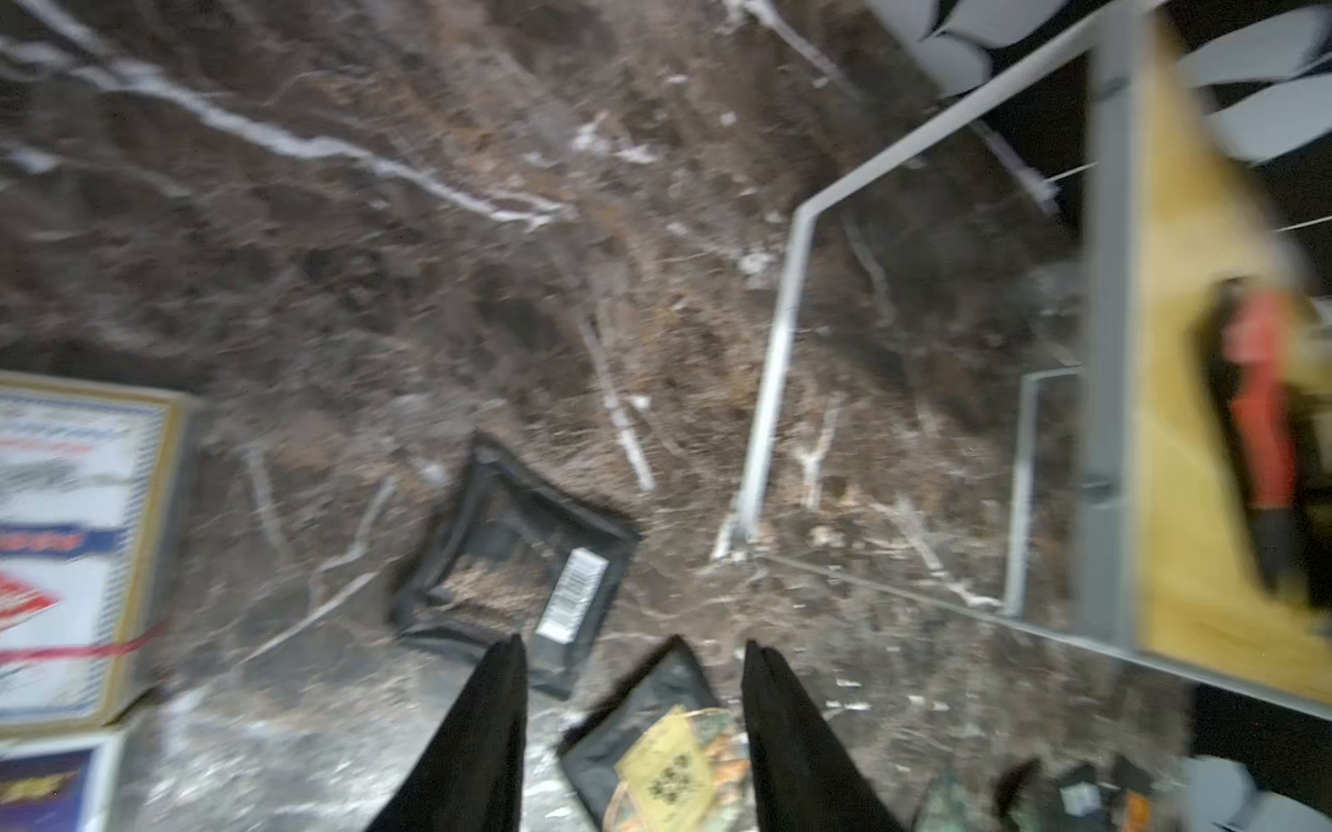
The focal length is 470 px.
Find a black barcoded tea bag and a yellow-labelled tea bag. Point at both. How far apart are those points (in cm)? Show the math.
Black barcoded tea bag: pixel (520, 562), depth ≈ 19.9 cm
Yellow-labelled tea bag: pixel (664, 763), depth ≈ 22.2 cm
Difference in the image plane ≈ 11.5 cm
Depth difference = 22.2 - 19.9 = 2.3 cm
Distance = √(difference in the image plane² + depth difference²) = √(11.5² + 2.3²) = 11.7 cm
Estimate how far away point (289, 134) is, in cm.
17.7
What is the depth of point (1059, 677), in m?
0.407
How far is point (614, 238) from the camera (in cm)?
23.8
